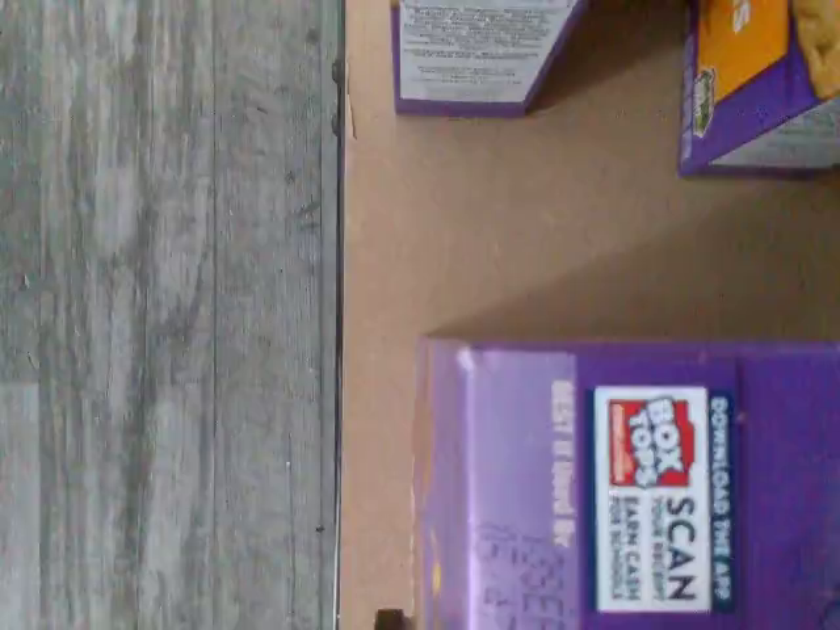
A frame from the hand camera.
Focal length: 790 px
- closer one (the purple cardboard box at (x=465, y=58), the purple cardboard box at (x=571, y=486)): The purple cardboard box at (x=571, y=486)
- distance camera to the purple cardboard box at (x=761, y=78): 22.4 cm
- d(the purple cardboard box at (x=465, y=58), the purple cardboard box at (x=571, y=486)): 16.7 cm
